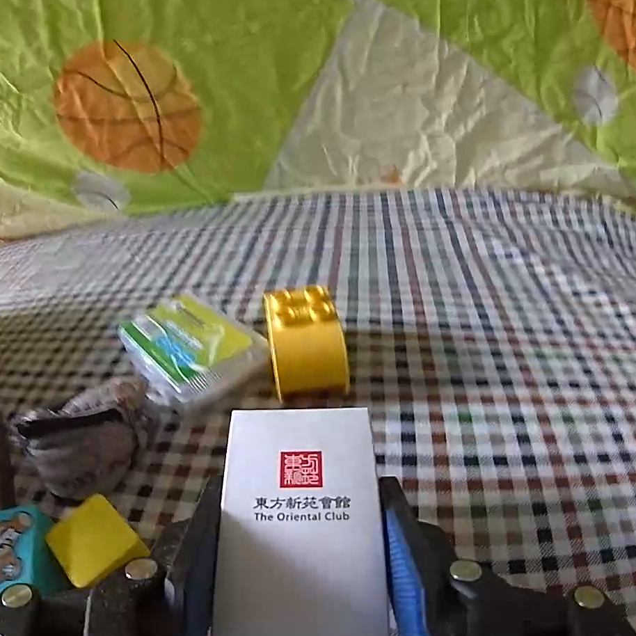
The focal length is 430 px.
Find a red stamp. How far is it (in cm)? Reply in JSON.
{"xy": [300, 468], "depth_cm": 10.8}
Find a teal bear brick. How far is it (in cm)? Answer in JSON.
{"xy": [7, 553], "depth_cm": 11.4}
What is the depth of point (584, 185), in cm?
35.6
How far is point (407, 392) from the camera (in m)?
0.203
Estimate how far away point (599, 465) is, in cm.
15.6
